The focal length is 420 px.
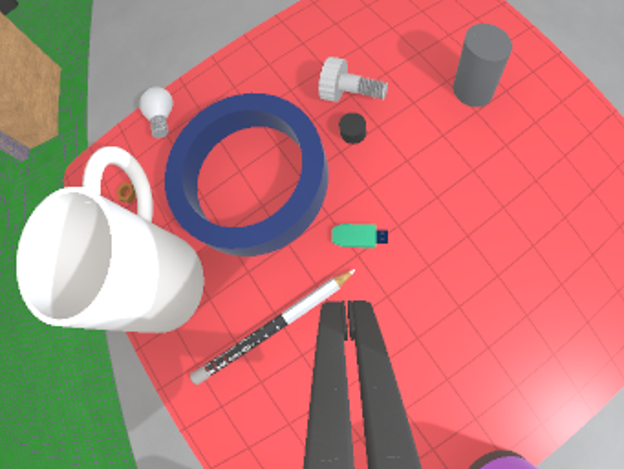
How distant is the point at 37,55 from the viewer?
117.3cm

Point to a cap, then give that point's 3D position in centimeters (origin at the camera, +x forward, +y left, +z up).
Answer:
[352, 127], at (25.5, -2.5, 6.6)

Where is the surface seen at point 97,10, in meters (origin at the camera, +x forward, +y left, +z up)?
(0.343, 0.214, 0.220)

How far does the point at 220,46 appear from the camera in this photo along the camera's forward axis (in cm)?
30.2

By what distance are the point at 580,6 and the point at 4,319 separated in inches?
61.79

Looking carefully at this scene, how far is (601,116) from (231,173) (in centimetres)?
26.3

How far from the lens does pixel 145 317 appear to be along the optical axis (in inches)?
8.16

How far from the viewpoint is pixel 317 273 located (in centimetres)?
25.0

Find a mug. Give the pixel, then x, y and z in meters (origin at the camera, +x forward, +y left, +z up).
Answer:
(81,257), at (0.225, 0.136, -0.014)

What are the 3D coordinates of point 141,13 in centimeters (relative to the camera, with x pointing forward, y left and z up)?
(32.9, 15.6, 19.9)

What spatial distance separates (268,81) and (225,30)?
0.223 ft

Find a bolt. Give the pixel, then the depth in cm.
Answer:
(339, 81), 25.7 cm

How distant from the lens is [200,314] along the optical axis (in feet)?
0.839

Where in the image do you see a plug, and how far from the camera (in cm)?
[359, 235], 24.6 cm

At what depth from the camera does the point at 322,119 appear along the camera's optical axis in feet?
0.896

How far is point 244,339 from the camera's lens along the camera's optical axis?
0.242 metres

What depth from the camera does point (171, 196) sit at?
250 millimetres

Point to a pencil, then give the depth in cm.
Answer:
[269, 328], 24.0 cm
